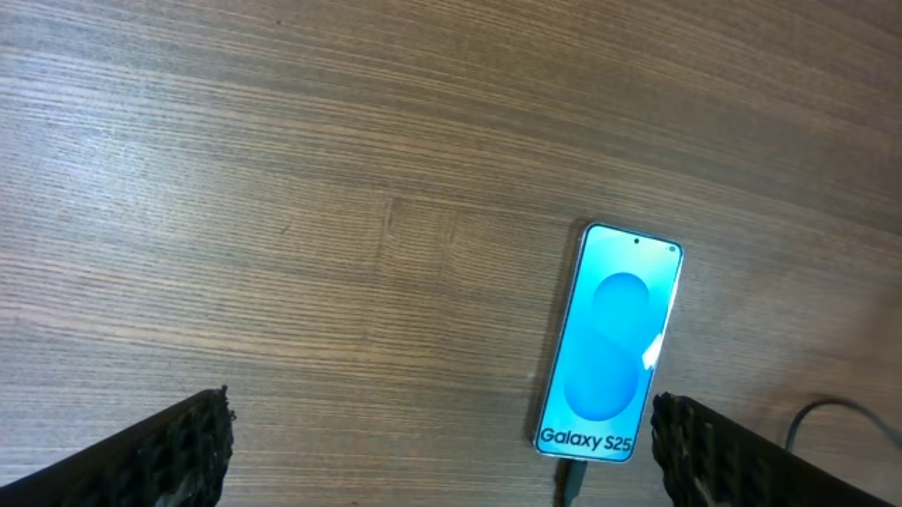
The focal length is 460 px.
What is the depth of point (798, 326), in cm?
32.5
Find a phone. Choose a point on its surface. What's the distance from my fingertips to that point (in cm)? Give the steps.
Where the fingertips would meet: pixel (447, 416), depth ~ 9.5 cm
Phone: pixel (627, 261), depth ~ 28.0 cm
Ahead = object depth - fingertip depth = 28.0 - 9.5 = 18.5 cm
Right of the fingertips ~ 10.9 cm
Down from the fingertips ~ -3.0 cm
Straight-line distance = sqrt(ahead**2 + right**2 + down**2) = sqrt(18.5**2 + 10.9**2 + (-3.0)**2) = 21.7 cm
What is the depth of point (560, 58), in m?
0.269
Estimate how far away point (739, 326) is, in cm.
31.4
